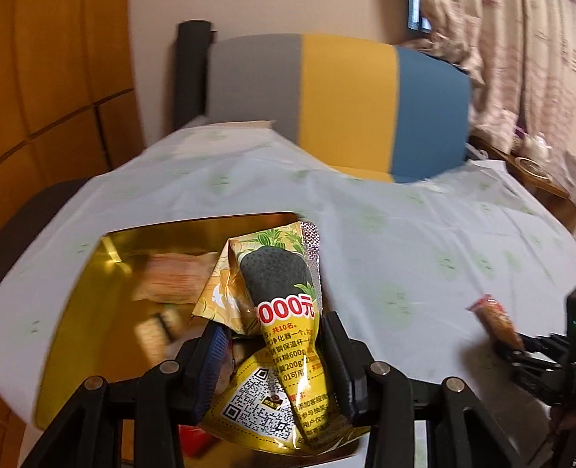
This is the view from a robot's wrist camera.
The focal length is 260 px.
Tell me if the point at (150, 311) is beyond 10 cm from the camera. Yes
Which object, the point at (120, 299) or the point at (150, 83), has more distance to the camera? point at (150, 83)
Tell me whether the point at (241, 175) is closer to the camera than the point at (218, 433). No
